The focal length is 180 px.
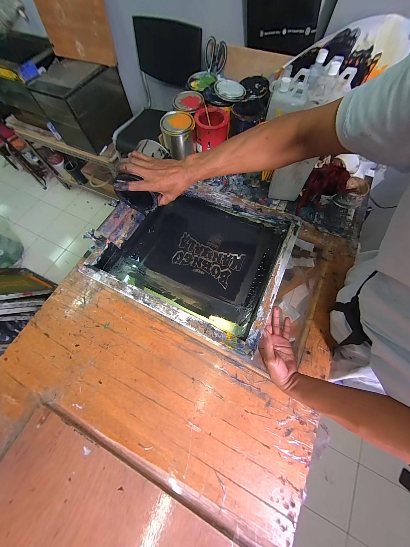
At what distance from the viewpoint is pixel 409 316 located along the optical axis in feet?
0.81

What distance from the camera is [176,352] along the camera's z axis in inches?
17.68

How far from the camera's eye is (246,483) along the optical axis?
0.36m

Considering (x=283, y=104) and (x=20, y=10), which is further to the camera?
(x=20, y=10)

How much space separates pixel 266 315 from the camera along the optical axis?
407mm

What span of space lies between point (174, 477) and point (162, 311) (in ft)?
1.10

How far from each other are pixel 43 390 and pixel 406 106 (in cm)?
79.3

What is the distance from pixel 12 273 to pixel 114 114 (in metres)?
1.24

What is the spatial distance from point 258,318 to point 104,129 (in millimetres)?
1298

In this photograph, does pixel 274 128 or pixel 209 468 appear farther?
pixel 209 468

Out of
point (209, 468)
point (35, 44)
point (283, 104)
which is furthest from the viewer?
point (35, 44)

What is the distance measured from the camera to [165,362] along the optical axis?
44.1cm

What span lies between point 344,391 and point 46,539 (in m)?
0.62

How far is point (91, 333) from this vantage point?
46.6 cm

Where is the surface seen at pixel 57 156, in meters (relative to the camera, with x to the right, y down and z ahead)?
(-1.076, -0.851, 1.281)

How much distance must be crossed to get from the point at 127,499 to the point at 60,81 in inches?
57.97

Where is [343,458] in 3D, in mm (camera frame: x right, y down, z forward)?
(735, 983, 934)

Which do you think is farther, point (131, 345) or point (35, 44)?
point (35, 44)

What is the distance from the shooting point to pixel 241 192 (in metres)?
0.62

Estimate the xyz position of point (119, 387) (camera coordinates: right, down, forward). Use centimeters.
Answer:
(-20.3, 27.2, 42.1)

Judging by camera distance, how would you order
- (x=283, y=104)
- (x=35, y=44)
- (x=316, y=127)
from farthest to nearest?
(x=35, y=44) → (x=283, y=104) → (x=316, y=127)

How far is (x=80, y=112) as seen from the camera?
873 millimetres

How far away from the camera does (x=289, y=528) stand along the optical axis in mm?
332
